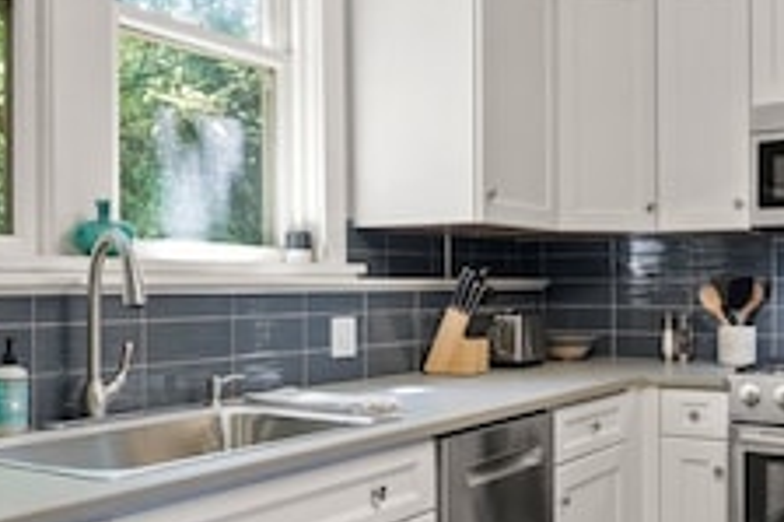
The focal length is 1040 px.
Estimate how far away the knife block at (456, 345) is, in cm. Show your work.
Opposite edges: (452, 306), (452, 376)
Physical size: about 22.8 cm
Size in the image = 376 - 306 = 70 px
Depth = focal length * physical size / size in the image = 1040 * 22.8 / 70 = 338.7 cm
